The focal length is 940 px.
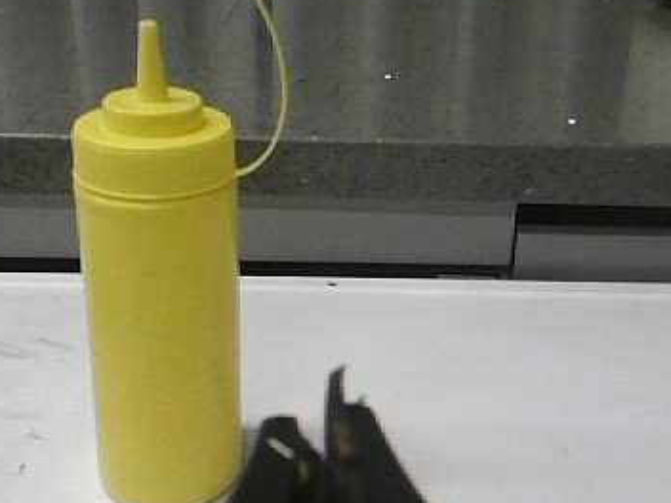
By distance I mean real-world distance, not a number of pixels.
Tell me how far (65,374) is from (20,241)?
143 millimetres

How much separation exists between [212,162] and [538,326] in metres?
0.278

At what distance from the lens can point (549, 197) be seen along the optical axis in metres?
0.583

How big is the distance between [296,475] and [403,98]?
58.9cm

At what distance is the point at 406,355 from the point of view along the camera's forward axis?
0.525 meters

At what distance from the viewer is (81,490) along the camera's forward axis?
0.411 m

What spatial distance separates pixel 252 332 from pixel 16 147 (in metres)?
0.184

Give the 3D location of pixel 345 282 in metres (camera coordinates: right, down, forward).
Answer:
(0.007, 0.020, 0.603)

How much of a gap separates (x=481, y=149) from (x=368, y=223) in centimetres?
8.6

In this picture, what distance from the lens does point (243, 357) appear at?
51.9 centimetres

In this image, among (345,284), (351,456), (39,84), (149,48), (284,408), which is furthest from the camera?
(39,84)

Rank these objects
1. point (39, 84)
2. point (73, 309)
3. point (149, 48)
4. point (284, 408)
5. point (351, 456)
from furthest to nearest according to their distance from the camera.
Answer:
point (39, 84) → point (73, 309) → point (284, 408) → point (149, 48) → point (351, 456)

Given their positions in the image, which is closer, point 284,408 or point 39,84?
point 284,408

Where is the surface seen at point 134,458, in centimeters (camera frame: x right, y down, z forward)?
(-8.2, 8.4, 38.3)

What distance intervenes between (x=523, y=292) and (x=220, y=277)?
284 millimetres

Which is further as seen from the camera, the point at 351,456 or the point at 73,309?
the point at 73,309

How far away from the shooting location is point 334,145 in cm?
57.0

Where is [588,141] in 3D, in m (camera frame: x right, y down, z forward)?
(0.154, -0.067, 0.579)

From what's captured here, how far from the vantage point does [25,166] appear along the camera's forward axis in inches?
22.45

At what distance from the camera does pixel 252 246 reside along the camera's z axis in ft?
1.999

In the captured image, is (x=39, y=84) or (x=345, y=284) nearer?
(x=345, y=284)

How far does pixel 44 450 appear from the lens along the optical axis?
1.430 feet

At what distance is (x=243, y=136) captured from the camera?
572mm
